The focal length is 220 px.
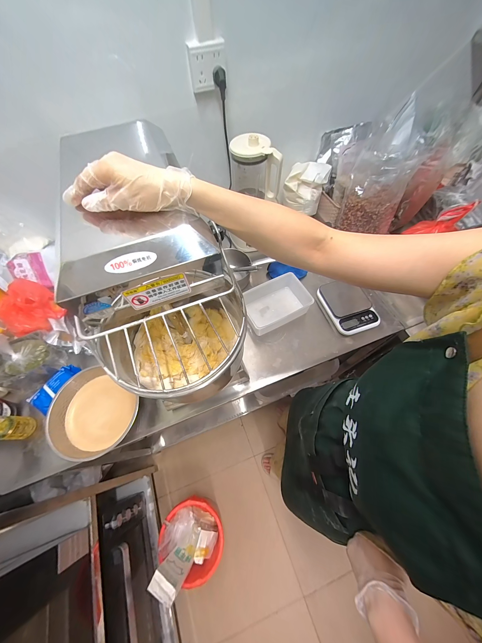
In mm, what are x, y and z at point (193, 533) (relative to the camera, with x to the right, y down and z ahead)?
(-206, 927, 921)

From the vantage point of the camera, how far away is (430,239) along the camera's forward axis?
265 millimetres

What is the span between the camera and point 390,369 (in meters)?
0.295

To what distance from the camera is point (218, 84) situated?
0.603 metres

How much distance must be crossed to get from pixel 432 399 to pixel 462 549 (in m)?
0.116

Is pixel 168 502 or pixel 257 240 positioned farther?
pixel 168 502

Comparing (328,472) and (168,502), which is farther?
(168,502)

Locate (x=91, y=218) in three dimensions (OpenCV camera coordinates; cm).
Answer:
(-22.8, -15.6, 33.4)

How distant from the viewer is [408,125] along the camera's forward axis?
76.8 cm

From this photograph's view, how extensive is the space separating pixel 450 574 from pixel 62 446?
2.422 feet

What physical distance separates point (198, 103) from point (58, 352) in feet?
2.928

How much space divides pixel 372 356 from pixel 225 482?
3.348ft

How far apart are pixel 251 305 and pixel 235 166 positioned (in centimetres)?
44.7

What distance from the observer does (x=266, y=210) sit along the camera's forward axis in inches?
12.65

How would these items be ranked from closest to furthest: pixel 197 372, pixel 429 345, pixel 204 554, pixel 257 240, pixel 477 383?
pixel 477 383 < pixel 429 345 < pixel 257 240 < pixel 197 372 < pixel 204 554

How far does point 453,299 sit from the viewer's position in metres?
0.263

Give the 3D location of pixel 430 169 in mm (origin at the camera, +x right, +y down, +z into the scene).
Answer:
(642, -512, 759)

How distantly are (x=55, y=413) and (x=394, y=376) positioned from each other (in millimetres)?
781

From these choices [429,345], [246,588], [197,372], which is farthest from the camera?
[246,588]

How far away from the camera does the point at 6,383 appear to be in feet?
1.961

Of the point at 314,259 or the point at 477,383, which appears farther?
the point at 314,259

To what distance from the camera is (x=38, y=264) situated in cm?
69.8

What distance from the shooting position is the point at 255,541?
1070 millimetres
